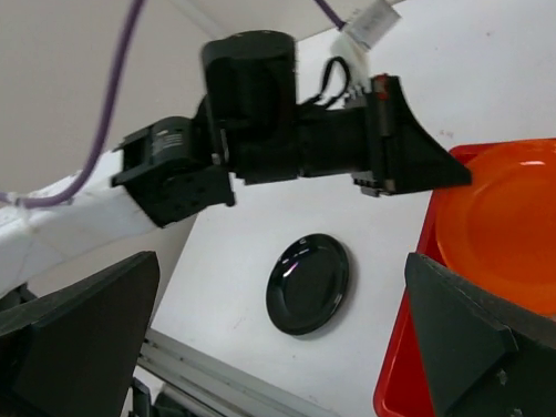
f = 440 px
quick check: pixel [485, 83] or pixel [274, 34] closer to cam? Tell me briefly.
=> Should be pixel [274, 34].
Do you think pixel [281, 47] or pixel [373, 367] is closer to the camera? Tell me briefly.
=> I'd say pixel [281, 47].
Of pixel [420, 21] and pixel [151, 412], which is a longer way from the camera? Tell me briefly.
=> Pixel [420, 21] is further away.
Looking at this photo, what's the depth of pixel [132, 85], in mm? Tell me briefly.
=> Its depth is about 920 millimeters.
